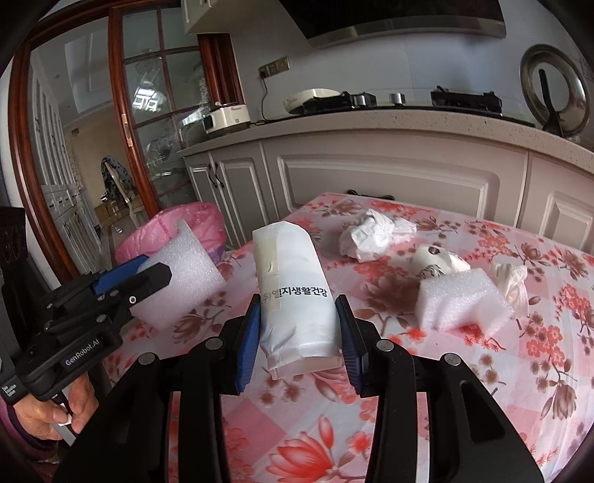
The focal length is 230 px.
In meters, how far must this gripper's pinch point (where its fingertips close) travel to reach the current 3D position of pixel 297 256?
0.03

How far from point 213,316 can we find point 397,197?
0.45 m

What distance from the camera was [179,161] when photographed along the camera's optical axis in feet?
4.34

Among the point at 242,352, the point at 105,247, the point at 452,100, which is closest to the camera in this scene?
the point at 242,352

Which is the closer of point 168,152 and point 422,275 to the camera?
point 422,275

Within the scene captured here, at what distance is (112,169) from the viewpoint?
1.79 m

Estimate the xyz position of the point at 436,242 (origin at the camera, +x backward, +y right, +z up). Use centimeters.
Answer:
(-32.1, 21.9, 0.5)

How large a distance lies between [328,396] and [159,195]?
1520mm

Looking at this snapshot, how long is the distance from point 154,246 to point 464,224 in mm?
679

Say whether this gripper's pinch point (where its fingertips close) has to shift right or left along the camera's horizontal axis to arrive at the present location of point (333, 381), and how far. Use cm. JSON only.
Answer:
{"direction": "right", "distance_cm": 3.1}

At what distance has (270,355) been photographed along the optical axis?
0.305ft

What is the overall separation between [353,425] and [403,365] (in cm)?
13.5

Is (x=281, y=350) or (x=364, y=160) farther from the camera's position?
(x=364, y=160)

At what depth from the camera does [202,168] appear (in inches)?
41.78

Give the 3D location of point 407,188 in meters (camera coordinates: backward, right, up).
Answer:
(-0.464, 0.243, 0.128)

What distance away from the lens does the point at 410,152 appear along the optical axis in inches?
16.15

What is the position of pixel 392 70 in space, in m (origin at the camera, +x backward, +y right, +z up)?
(-0.719, 0.405, 0.759)

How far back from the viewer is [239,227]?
1.10m

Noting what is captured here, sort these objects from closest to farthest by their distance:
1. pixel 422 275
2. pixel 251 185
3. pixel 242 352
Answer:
1. pixel 242 352
2. pixel 422 275
3. pixel 251 185

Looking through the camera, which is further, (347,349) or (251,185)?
(251,185)

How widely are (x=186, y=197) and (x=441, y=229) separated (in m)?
1.53

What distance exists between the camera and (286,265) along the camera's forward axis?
4.87 inches

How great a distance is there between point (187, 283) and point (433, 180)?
474 mm

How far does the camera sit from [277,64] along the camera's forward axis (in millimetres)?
1041

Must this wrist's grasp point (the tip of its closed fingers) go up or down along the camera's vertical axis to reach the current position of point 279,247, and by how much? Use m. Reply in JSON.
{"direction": "up", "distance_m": 0.035}

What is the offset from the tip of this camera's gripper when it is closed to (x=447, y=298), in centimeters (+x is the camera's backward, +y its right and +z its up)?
(-4.6, 13.5, -1.2)

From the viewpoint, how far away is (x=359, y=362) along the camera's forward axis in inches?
2.81
